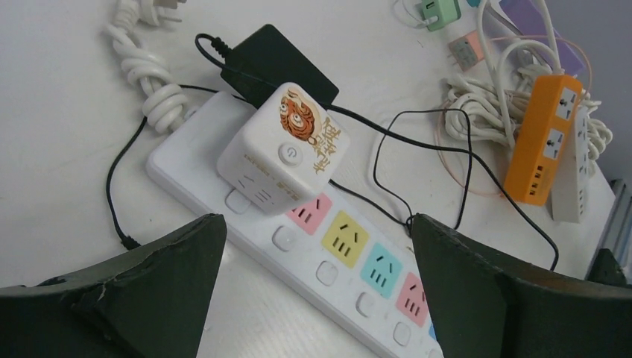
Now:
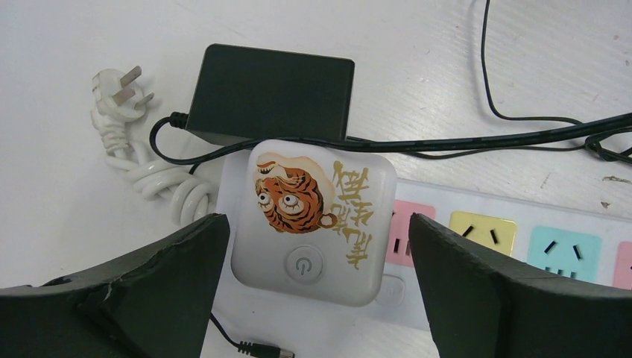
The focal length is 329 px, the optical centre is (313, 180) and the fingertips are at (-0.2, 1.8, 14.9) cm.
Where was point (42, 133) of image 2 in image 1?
out of view
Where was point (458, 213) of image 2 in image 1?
[343, 213]
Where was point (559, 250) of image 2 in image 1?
[383, 262]
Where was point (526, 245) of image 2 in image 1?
[369, 251]
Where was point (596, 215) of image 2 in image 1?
[404, 252]
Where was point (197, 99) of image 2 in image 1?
[245, 43]
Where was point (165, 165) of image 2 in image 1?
[165, 64]
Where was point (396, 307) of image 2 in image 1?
[287, 252]
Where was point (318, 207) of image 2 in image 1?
[310, 131]
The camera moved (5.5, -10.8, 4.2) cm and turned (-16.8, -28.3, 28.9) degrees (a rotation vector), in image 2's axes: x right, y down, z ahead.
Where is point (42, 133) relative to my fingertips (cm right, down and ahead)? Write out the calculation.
In image 1: out of view, so can't triangulate
Depth by eye ≈ 25.2 cm
Right of the camera ≈ -20.5 cm
Down from the camera ≈ -3.6 cm
Offset = (right, down, depth) - fingertips = (-20.5, -3.6, 25.2) - (-0.2, 1.8, 14.9) = (-20.3, -5.4, 10.3) cm
Would closing now pinch that exact spot? no
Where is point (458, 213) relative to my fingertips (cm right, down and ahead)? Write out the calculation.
In image 1: (343, 213)
Lens distortion: small
Corrected for the turn = (343, 213) rotated by (16.8, 28.3, -28.9) degrees = (516, 44)
Disparity in y = 44 - 213 = -169 px
Pixels from centre = 44 - 180 = -136 px
Depth = (focal length × move down - pixels from centre × move ahead) / disparity = (329 × (-10.8) - (-136) × 4.2) / (-169) = (-3553.2 - (-571.2)) / (-169) = -2982 / (-169) = 17.6 cm
Right of the camera = (x - centre x) × depth / focal length = (458 - 313) × 17.6 / 329 = 7.8 cm
Down from the camera = (y - centre y) × depth / focal length = (213 - 180) × 17.6 / 329 = 1.8 cm
Offset = (right, down, depth) - fingertips = (7.8, 1.8, 17.6) - (-0.2, 1.8, 14.9) = (8.0, 0.0, 2.7) cm
Would closing now pinch that exact spot? no
